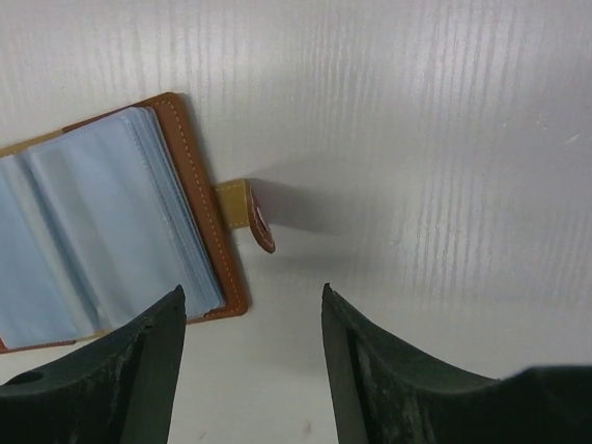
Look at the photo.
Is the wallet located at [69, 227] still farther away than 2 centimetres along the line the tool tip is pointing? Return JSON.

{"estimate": true}

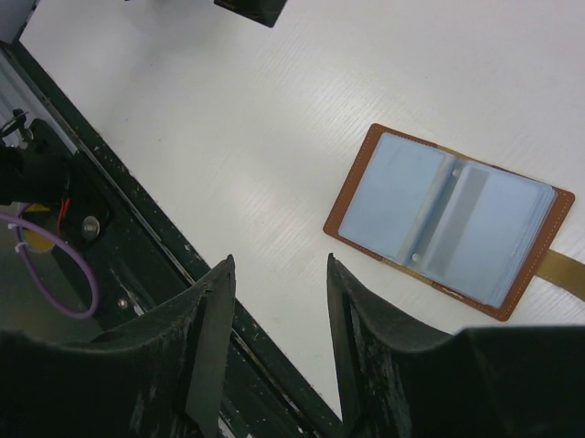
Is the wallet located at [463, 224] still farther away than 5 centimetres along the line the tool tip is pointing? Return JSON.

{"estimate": true}

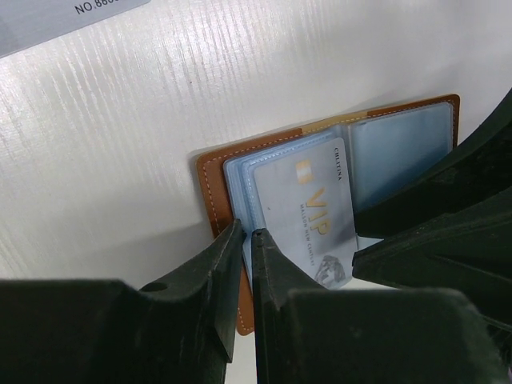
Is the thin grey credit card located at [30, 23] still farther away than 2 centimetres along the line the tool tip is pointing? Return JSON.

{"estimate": true}

